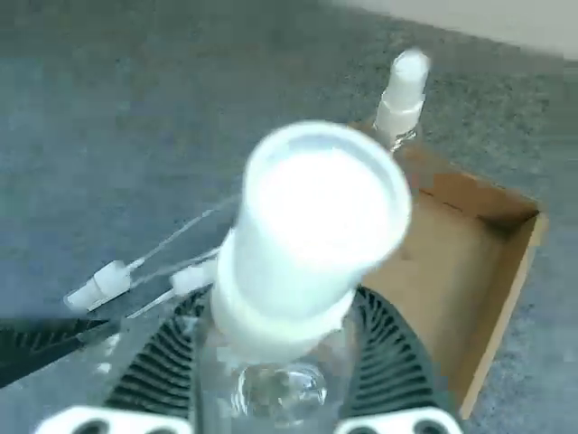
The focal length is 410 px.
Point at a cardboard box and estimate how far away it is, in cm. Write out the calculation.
Pixel: (454, 279)
Opposite edges: (387, 261), (512, 309)
Apparent size = sqrt((512 - 387)^2 + (309 - 261)^2) = 134 px
Actual size: about 8.8 cm
Distance from the camera = focal length * actual size / apparent size = 410 * 8.8 / 134 = 26.9 cm
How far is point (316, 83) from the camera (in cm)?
38.1
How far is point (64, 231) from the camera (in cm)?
32.9
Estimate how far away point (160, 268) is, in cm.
31.1
